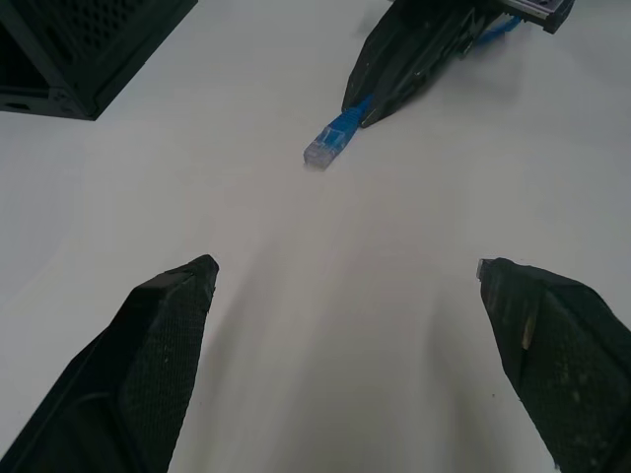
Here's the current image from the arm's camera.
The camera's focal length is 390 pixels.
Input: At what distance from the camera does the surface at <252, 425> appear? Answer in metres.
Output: 0.127
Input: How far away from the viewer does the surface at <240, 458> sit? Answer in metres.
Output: 0.122
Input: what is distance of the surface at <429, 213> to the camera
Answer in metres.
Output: 0.167
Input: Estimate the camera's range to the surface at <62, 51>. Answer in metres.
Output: 0.204
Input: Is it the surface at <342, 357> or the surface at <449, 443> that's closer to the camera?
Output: surface at <449, 443>
